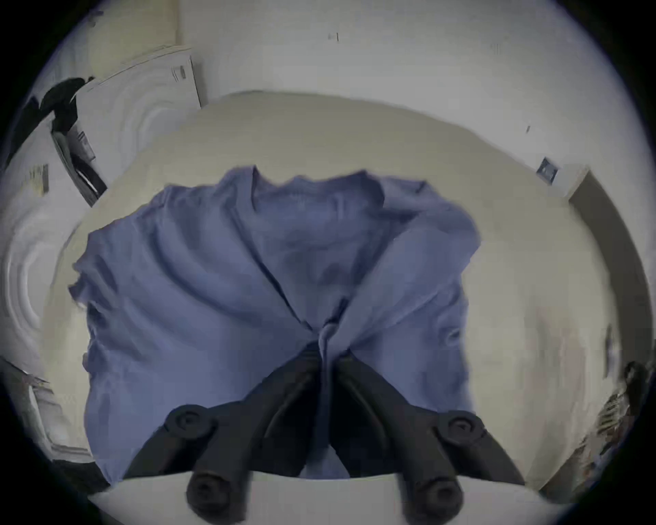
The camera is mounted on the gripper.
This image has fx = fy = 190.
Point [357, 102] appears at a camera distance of 50.5 cm.
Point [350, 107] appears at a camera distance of 44.1 cm.
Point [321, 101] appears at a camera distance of 46.7 cm.
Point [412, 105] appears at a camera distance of 58.2 cm.
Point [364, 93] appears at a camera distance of 58.9 cm.
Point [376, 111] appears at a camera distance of 43.3 cm.
